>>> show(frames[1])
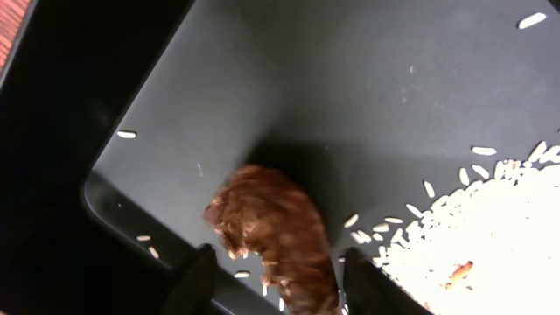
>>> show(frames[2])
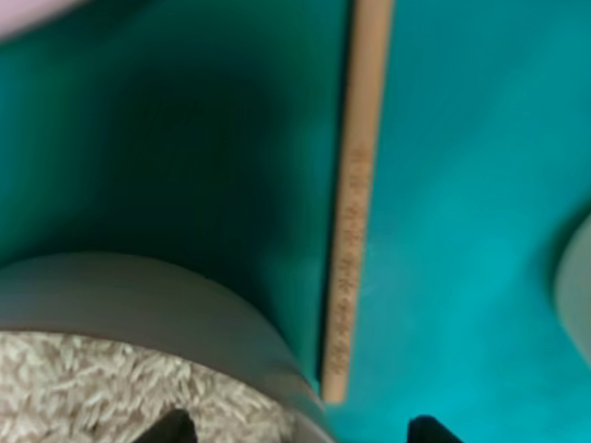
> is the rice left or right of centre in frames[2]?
left
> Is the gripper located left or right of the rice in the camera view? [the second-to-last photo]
left
